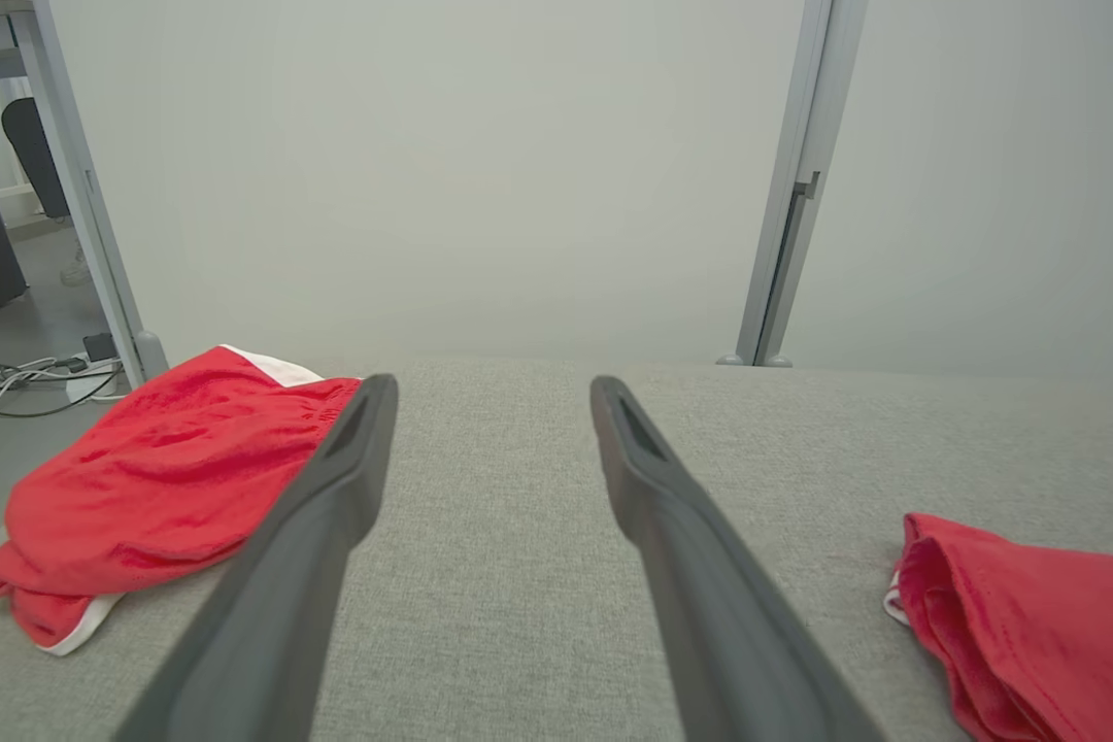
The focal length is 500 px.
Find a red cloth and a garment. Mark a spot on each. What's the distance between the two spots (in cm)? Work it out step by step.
Red cloth: at (1038, 619), depth: about 17.3 cm
Garment: at (154, 496), depth: about 26.0 cm
Offset in the image plane: about 38.2 cm
Depth offset = 26.0 - 17.3 = 8.7 cm
Straight-line distance = sqrt(offset in the image plane^2 + depth offset^2) = sqrt(38.2^2 + 8.7^2) = 39.2 cm
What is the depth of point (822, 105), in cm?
59.2
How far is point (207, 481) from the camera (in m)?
0.27
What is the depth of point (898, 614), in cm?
21.6
